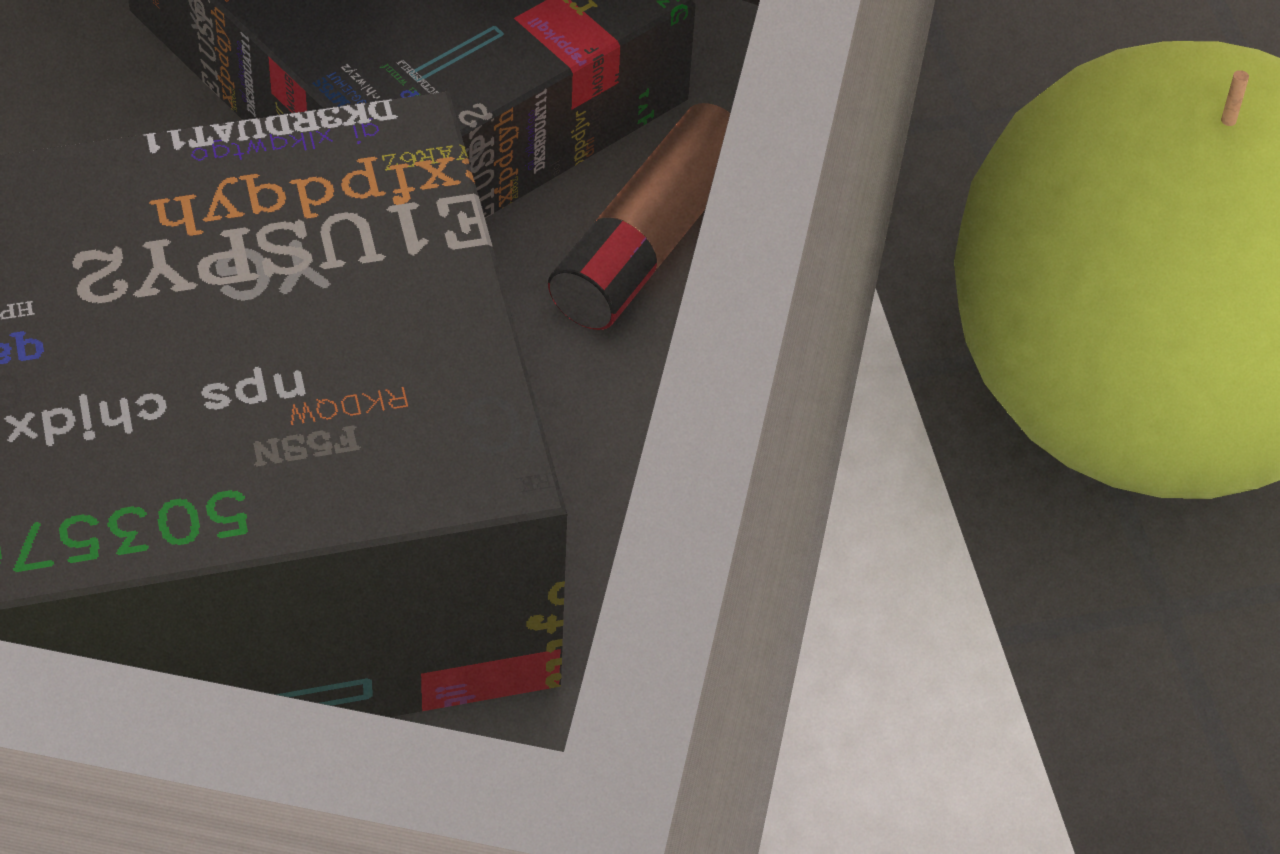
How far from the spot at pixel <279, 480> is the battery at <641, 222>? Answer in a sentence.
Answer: The distance from the battery at <641, 222> to the spot at pixel <279, 480> is 110 millimetres.
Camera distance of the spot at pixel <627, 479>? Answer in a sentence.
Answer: The camera is separated from the spot at pixel <627, 479> by 515 millimetres.
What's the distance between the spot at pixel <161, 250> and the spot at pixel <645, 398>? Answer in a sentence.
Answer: The actual distance between the spot at pixel <161, 250> and the spot at pixel <645, 398> is close to 95 millimetres.
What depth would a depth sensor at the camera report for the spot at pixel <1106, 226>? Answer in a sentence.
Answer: The spot at pixel <1106, 226> appears at a camera distance of 474 millimetres.
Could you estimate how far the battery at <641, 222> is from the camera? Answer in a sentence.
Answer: From the lens, the battery at <641, 222> is about 534 millimetres away.
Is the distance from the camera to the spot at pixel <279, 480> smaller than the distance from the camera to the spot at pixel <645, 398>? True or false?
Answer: True
